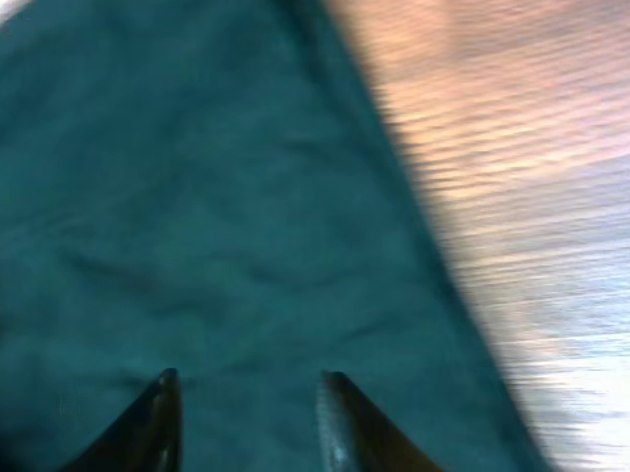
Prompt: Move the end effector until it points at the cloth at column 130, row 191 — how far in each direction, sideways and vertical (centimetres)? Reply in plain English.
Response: Adjust 6.2 centimeters left and 0.6 centimeters up.

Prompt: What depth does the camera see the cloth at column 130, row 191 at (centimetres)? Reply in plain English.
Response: Looks like 20.1 centimeters.

